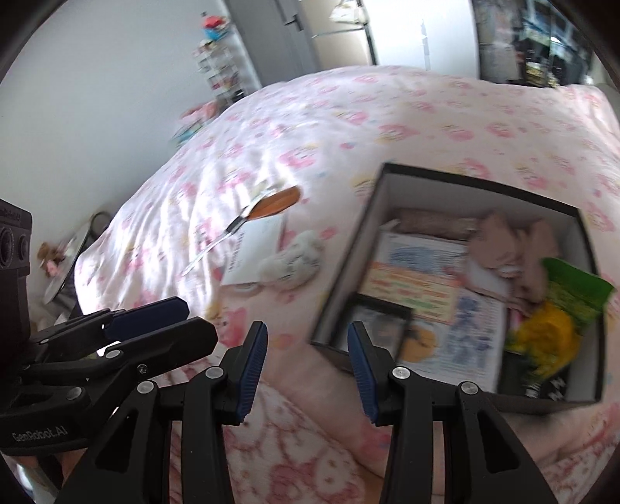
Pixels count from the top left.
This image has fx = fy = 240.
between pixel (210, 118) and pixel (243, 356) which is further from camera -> pixel (210, 118)
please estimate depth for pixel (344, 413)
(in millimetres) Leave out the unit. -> 219
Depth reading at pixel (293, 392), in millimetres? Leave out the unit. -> 250
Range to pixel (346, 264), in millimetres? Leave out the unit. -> 219
